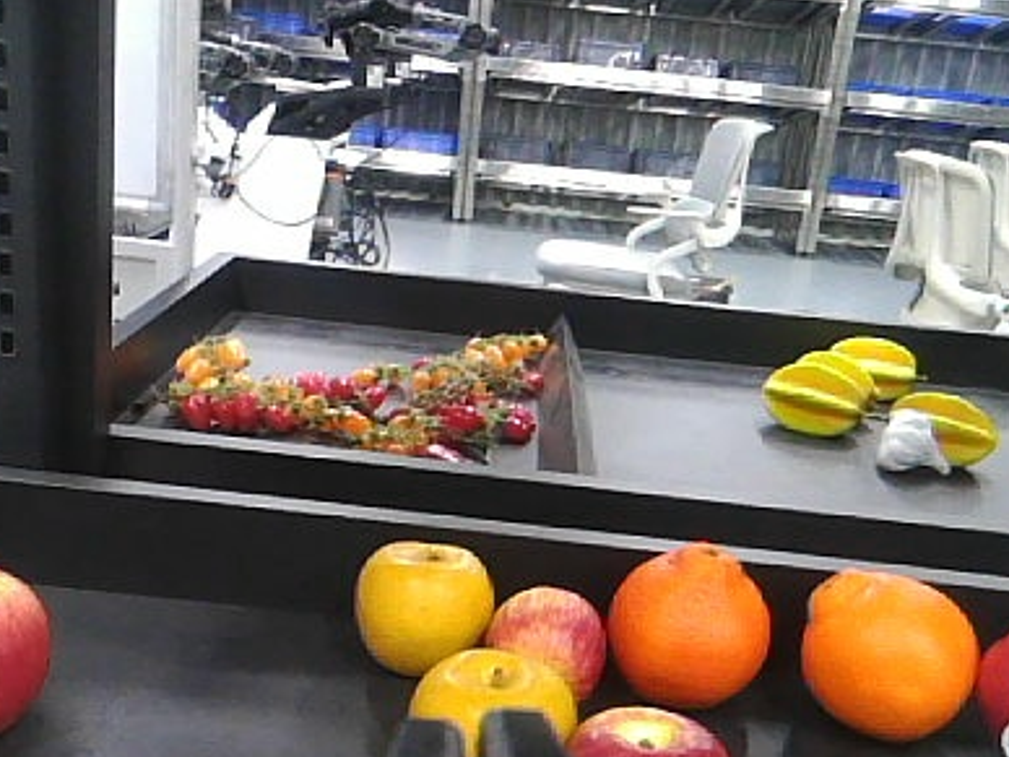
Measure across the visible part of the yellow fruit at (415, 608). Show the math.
Physical span: about 8.1 cm
Edges: (354, 608), (492, 608)
Span in pixels = 492 - 354 = 138 px
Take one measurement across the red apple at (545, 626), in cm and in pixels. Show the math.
Physical span: about 6.4 cm
Edges: (506, 604), (605, 661)
Span in pixels = sqrt((605 - 506)^2 + (661 - 604)^2) = 114 px
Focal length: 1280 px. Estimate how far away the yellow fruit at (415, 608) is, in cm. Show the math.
Depth = focal length * physical span / span in pixels = 1280 * 8.1 / 138 = 75.1 cm
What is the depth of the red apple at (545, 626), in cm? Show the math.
Depth = focal length * physical span / span in pixels = 1280 * 6.4 / 114 = 71.9 cm
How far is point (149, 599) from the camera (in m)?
0.826
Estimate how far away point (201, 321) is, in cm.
142.0
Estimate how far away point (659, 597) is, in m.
0.740
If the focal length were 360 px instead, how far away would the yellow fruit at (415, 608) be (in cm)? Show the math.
Depth = focal length * physical span / span in pixels = 360 * 8.1 / 138 = 21.1 cm
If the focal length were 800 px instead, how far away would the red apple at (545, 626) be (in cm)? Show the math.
Depth = focal length * physical span / span in pixels = 800 * 6.4 / 114 = 44.9 cm
